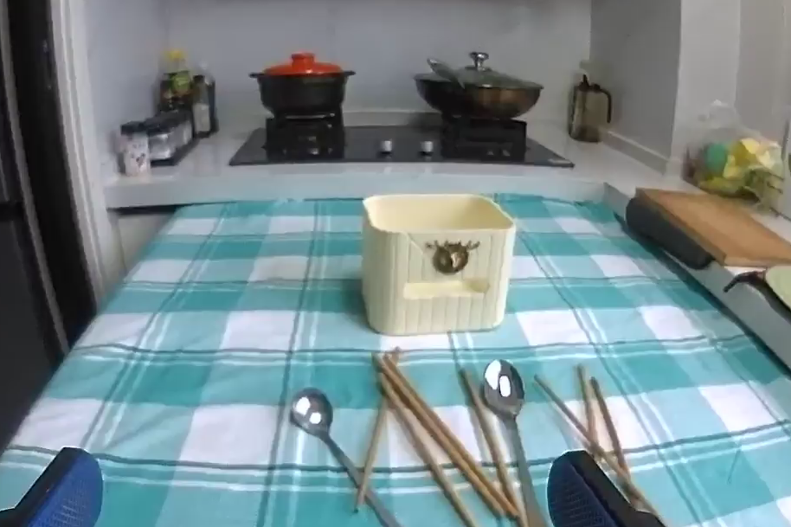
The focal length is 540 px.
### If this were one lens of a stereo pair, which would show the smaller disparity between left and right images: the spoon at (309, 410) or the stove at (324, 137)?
The stove

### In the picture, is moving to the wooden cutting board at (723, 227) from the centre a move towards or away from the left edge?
Away from

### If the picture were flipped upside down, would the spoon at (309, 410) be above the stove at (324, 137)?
Yes

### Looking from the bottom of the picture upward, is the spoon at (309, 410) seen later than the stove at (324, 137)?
No

